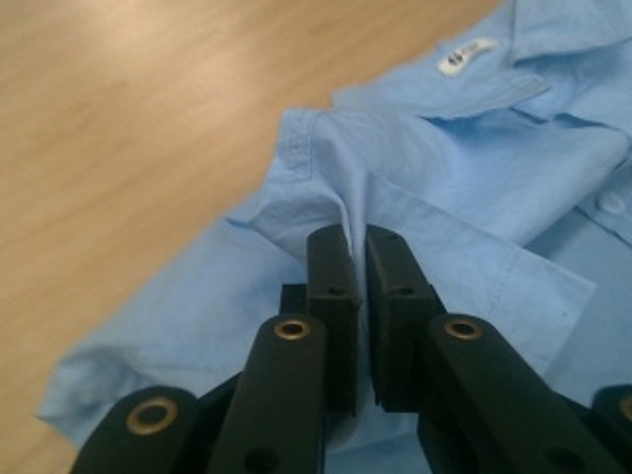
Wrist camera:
Input: Give an estimate of the distance between the point at (147,297) and the point at (332,265).
(1) 104 mm
(2) 225 mm
(3) 1047 mm
(4) 485 mm
Output: 1
Input: I want the depth gap: how far behind the point at (332,265) is the point at (147,297)?
(1) 76 mm
(2) 39 mm
(3) 20 mm
Output: 1
Input: Figure out whether the point at (376,168) or the point at (390,293) is nearer the camera.
(1) the point at (376,168)
(2) the point at (390,293)
Output: 2
Input: What depth does the camera see the point at (561,157) at?
(1) 321 mm
(2) 172 mm
(3) 92 mm
(4) 49 mm
Output: 2
Input: Distance of the point at (390,293) relative to the point at (561,157)?
(1) 258 mm
(2) 498 mm
(3) 133 mm
Output: 3
Input: Please estimate how far the point at (376,168) lies from the point at (457,127).
(1) 96 mm
(2) 153 mm
(3) 38 mm
(4) 60 mm
Output: 4
